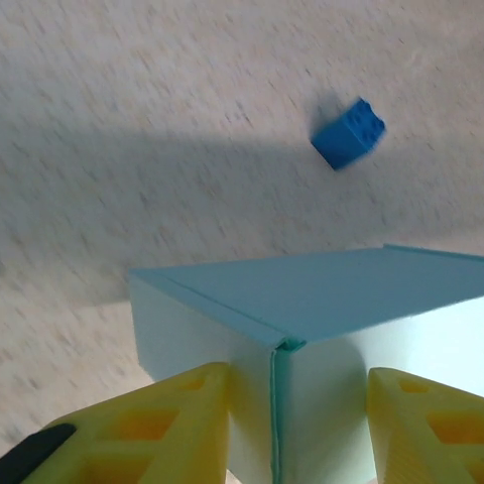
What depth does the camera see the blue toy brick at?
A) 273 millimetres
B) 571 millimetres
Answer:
A) 273 millimetres
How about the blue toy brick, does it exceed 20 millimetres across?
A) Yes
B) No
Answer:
A) Yes
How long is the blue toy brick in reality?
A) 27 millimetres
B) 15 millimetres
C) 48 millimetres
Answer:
C) 48 millimetres
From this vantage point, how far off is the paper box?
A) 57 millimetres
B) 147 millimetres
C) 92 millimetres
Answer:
C) 92 millimetres
